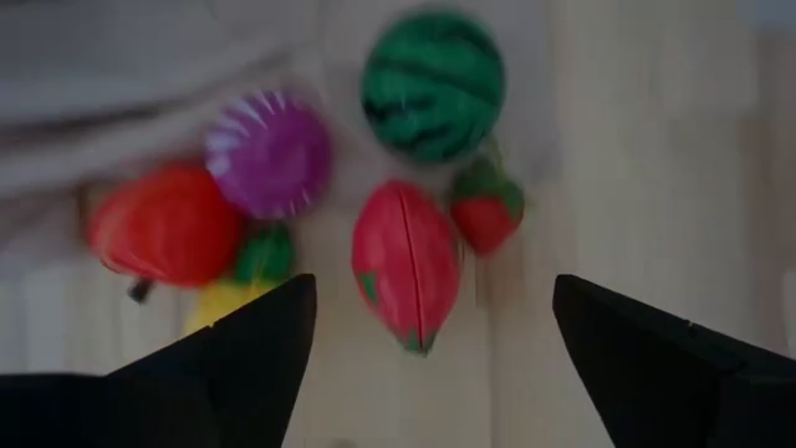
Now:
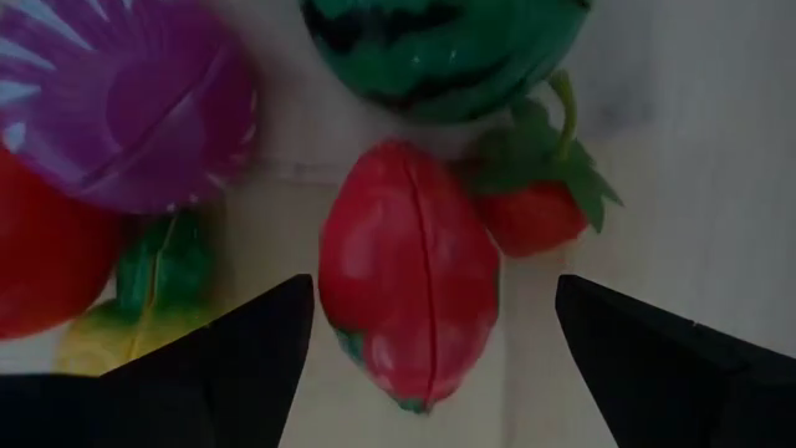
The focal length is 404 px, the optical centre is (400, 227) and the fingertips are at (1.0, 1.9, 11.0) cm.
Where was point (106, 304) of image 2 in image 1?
[230, 276]
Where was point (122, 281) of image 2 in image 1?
[242, 261]
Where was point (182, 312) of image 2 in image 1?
[275, 281]
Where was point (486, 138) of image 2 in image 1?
[461, 177]
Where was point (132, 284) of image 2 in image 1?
[248, 263]
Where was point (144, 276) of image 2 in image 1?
[255, 259]
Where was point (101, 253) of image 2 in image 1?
[231, 244]
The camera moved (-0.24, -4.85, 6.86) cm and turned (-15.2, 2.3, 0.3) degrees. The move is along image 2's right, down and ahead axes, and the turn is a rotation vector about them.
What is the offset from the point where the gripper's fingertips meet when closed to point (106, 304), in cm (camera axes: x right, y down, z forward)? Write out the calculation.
Same point in image 1: (230, 276)
Lens distortion: small
With the camera's turn undone = (230, 276) rotated by (15.2, -2.3, -0.3) degrees = (210, 169)
Shift in y = 169 - 304 = -135 px
Pixels from centre = 169 - 227 = -58 px
Depth = (focal length * move down - pixels from centre * move ahead) / shift = (404 * (-4.85) - (-58) * 6.86) / (-135) = (-1959.4 - (-397.88)) / (-135) = -1561.52 / (-135) = 11.6 cm
Right of the camera: about -8.6 cm
Down from the camera: about 2.2 cm
From the fingertips = (right, down, depth) - fingertips = (-8.6, 2.2, 11.6) - (1.0, 1.9, 11.0) = (-9.6, 0.3, 0.6) cm
Would the fingertips close on that exact spot? no
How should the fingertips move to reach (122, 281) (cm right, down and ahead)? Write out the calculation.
Same point in image 1: (242, 261)
Lens distortion: small
With the camera's turn undone = (242, 261) rotated by (15.2, -2.3, -0.3) degrees = (221, 153)
Shift in y = 153 - 281 = -128 px
Pixels from centre = 153 - 227 = -74 px
Depth = (focal length * move down - pixels from centre * move ahead) / shift = (404 * (-4.85) - (-74) * 6.86) / (-128) = (-1959.4 - (-507.64)) / (-128) = -1451.76 / (-128) = 11.3 cm
Right of the camera = (x - centre x) * depth / focal length = (122 - 400) * 11.3 / 404 = -7.8 cm
Down from the camera = (y - centre y) * depth / focal length = (281 - 227) * 11.3 / 404 = 1.5 cm
From the fingertips = (right, down, depth) - fingertips = (-7.8, 1.5, 11.3) - (1.0, 1.9, 11.0) = (-8.8, -0.4, 0.3) cm
Would the fingertips close on that exact spot? no
